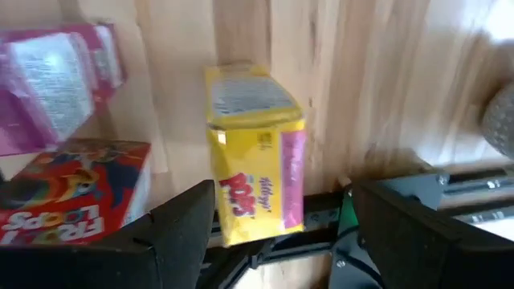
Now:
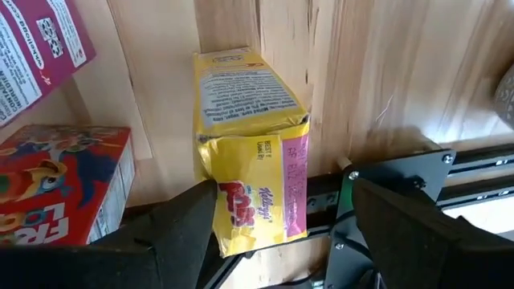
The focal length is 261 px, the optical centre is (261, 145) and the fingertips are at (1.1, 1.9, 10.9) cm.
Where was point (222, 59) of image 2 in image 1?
[232, 69]
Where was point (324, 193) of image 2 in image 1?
[326, 210]
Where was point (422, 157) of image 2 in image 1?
[417, 177]
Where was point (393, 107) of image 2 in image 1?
[389, 129]
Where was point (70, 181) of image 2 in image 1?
[101, 186]
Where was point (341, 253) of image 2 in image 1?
[343, 271]
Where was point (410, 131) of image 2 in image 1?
[406, 153]
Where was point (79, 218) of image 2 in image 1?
[111, 218]
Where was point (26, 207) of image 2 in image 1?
[66, 207]
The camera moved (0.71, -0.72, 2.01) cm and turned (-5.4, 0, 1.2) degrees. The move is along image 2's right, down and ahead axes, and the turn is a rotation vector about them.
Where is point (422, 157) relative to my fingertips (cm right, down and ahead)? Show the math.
In image 1: (417, 177)
Lens distortion: small
Corrected for the turn = (417, 177) rotated by (5.4, 0, -1.2) degrees = (416, 149)
Shift in y = 149 - 157 = -8 px, too small to triangulate
Depth by eye ≈ 25.5 cm
Right of the camera ≈ 15.9 cm
Down from the camera ≈ 1.2 cm
From the fingertips = (right, down, depth) - fingertips = (15.9, 1.2, 25.5) - (1.1, 1.9, 10.9) = (14.8, -0.7, 14.6) cm
Would the fingertips close on that exact spot? no
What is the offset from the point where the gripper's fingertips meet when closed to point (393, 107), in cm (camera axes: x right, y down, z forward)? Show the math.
In image 1: (389, 129)
Lens distortion: small
Corrected for the turn = (389, 129) rotated by (5.4, 0, -1.2) degrees = (390, 101)
Shift in y = 101 - 107 = -6 px, too small to triangulate
Depth by eye ≈ 24.6 cm
Right of the camera = (x - centre x) · depth / focal length = (393 - 261) · 24.6 / 261 = 12.4 cm
Down from the camera = (y - centre y) · depth / focal length = (107 - 145) · 24.6 / 261 = -3.6 cm
From the fingertips = (right, down, depth) - fingertips = (12.4, -3.6, 24.6) - (1.1, 1.9, 10.9) = (11.3, -5.5, 13.7) cm
Would the fingertips close on that exact spot? no
